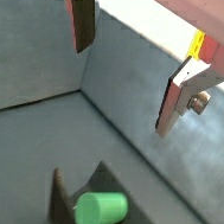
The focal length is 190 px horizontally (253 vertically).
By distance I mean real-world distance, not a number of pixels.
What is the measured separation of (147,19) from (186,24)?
0.382 feet

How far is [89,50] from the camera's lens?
55.5cm

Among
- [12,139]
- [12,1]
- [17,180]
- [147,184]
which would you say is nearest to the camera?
[17,180]

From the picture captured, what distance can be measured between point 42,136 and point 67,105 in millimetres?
110

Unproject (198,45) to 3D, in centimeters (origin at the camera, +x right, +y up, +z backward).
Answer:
(22.6, 13.0, -48.9)

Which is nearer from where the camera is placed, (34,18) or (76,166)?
(76,166)

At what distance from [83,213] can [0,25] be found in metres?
0.350

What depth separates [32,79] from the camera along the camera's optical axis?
423mm

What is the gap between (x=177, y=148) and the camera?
0.401 m

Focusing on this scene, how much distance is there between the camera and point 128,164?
39.6cm

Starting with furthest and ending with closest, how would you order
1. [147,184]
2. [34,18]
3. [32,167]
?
[34,18]
[147,184]
[32,167]

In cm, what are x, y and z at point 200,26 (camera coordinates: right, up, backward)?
(3.2, 2.3, -6.8)

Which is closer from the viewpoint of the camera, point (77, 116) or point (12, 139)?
point (12, 139)

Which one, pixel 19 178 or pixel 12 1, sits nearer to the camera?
pixel 19 178

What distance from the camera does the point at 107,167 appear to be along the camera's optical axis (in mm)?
316

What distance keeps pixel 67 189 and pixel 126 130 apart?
0.608ft

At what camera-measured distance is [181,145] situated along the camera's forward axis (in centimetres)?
40.1

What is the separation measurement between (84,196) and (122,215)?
86 millimetres

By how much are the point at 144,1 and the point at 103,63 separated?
0.670 ft

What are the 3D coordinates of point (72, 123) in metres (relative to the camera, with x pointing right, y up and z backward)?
(-0.090, -0.021, -0.425)

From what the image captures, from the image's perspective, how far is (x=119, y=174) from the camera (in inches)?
14.47

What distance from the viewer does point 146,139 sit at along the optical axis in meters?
0.425

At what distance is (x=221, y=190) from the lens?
35.6cm
